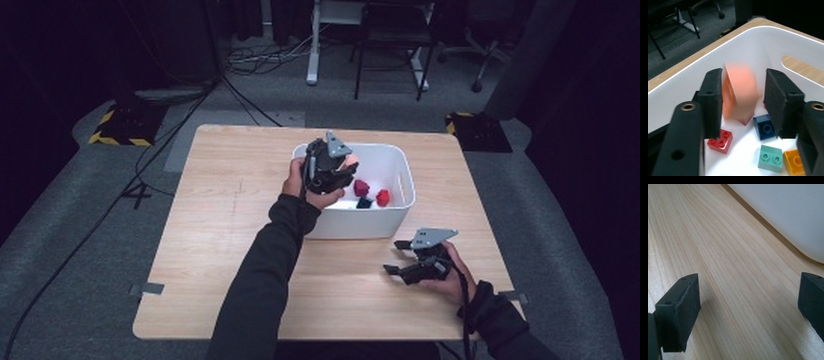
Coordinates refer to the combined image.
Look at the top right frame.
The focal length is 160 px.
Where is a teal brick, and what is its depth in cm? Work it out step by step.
Location: (772, 158)
Endpoints: (759, 156), (782, 161)
Span in the image = sqrt((782 - 759)^2 + (161 - 156)^2) = 24 px
Real span ≈ 3.2 cm
Distance = focal length * real span / span in the image = 160 * 3.2 / 24 = 21.3 cm
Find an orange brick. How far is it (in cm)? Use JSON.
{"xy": [793, 161], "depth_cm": 21.9}
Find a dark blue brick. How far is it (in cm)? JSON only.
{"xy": [766, 126], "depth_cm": 26.0}
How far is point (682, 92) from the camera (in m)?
0.198
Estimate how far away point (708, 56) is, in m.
0.202
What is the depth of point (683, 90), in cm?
19.8
